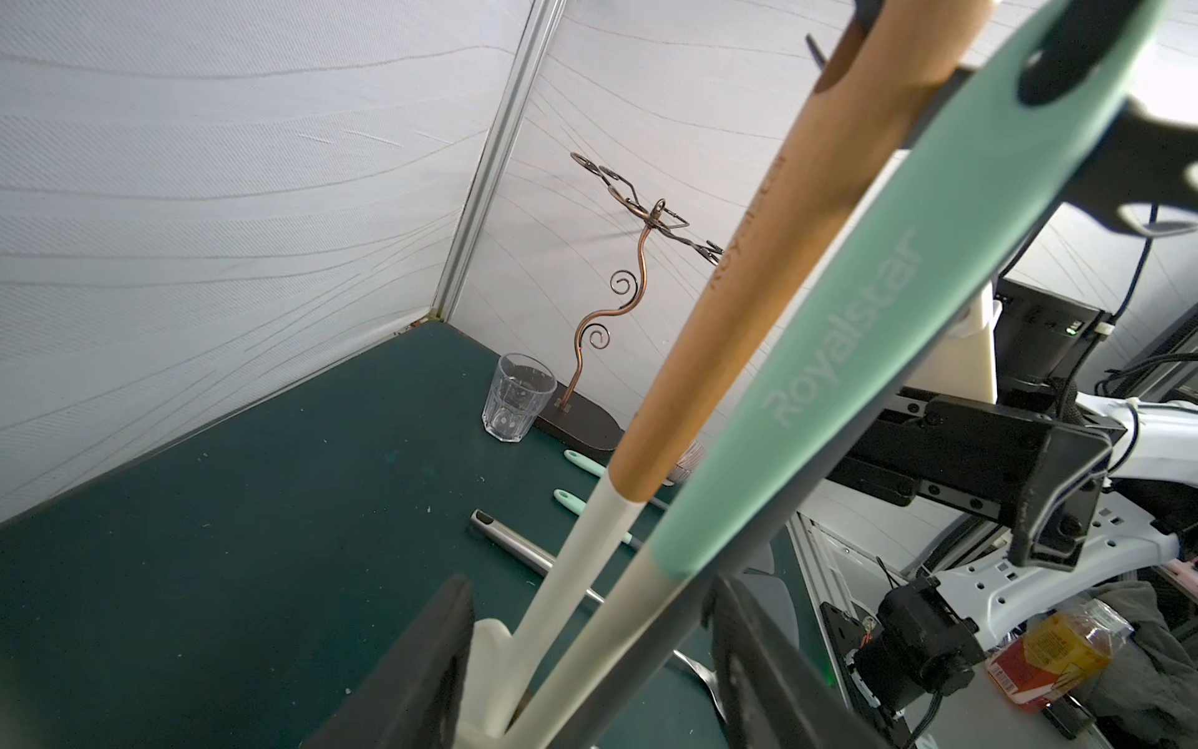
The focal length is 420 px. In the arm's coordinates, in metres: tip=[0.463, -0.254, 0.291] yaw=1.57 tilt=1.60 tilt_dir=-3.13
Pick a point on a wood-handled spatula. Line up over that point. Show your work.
Wood-handled spatula: pixel (731, 310)
Where the gripper would land: below the image
Gap right in the image ≈ -0.003 m
Gap up in the image ≈ 0.010 m
Image right, in the arm's axes = (cos(yaw), sin(yaw)) = (cos(1.57), sin(1.57)) = (0.001, 1.000)
Image up, in the arm's axes = (-sin(yaw), cos(yaw)) = (-1.000, 0.001)
Move = gap right × image right + gap up × image up = -0.003 × (0.001, 1.000) + 0.010 × (-1.000, 0.001) = (-0.010, -0.003) m
Goal = tip + move = (0.463, -0.254) + (-0.010, -0.003) = (0.453, -0.257) m
Length of the move = √((-0.010)² + (-0.003)²) = 0.010 m
Lined up before the move (within 0.02 m)? 0.010 < 0.02, so yes
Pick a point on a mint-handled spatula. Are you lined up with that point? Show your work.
Mint-handled spatula: pixel (843, 338)
Where the gripper would land: below the image
Gap right in the image ≈ 0.010 m
Gap up in the image ≈ -0.003 m
Image right, in the arm's axes = (cos(yaw), sin(yaw)) = (cos(1.57), sin(1.57)) = (0.001, 1.000)
Image up, in the arm's axes = (-sin(yaw), cos(yaw)) = (-1.000, 0.001)
Move = gap right × image right + gap up × image up = 0.010 × (0.001, 1.000) + (-0.003) × (-1.000, 0.001) = (0.003, 0.010) m
Goal = tip + move = (0.463, -0.254) + (0.003, 0.010) = (0.466, -0.244) m
Length of the move = √(0.003² + 0.010²) = 0.010 m
Lined up (within 0.02 m)? 0.010 < 0.02, so yes
